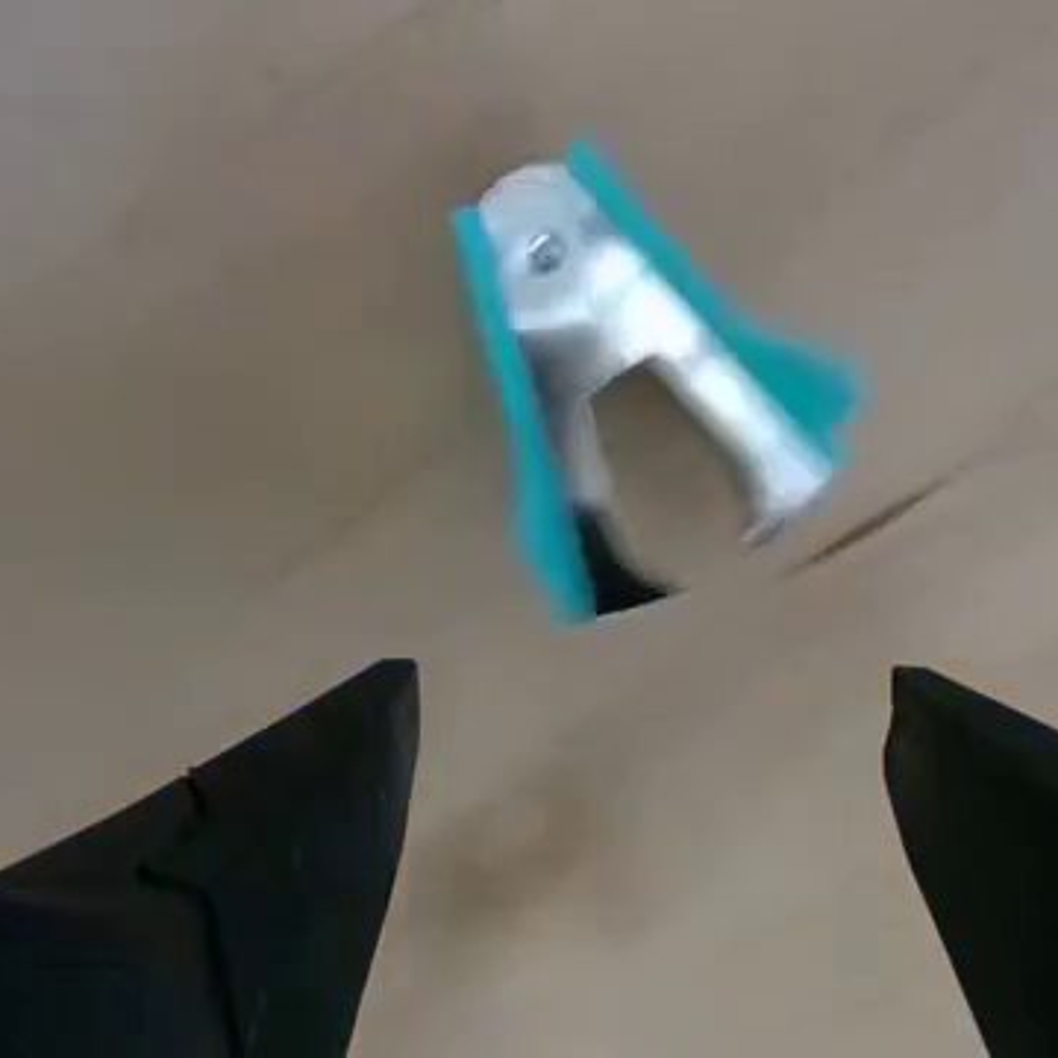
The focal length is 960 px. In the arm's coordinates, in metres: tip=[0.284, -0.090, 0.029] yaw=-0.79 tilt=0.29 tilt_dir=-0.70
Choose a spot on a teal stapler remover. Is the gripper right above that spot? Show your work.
Teal stapler remover: at (598, 307)
Going straight down, the gripper lands at: (558, 591)
Offset right in the image ≈ 0.001 m
Offset up in the image ≈ 0.043 m
Image right, in the arm's axes = (cos(yaw), sin(yaw)) = (cos(-0.79), sin(-0.79)) = (0.704, -0.710)
Image up, in the arm's axes = (-sin(yaw), cos(yaw)) = (0.710, 0.704)
Move = offset right × image right + offset up × image up = 0.001 × (0.704, -0.710) + 0.043 × (0.710, 0.704) = (0.031, 0.030) m
New position = tip + move = (0.284, -0.090) + (0.031, 0.030) = (0.315, -0.060) m
Distance to move = √(0.031² + 0.030²) = 0.043 m
Lined up (within 0.02 m)? 0.043 ≥ 0.02, so no
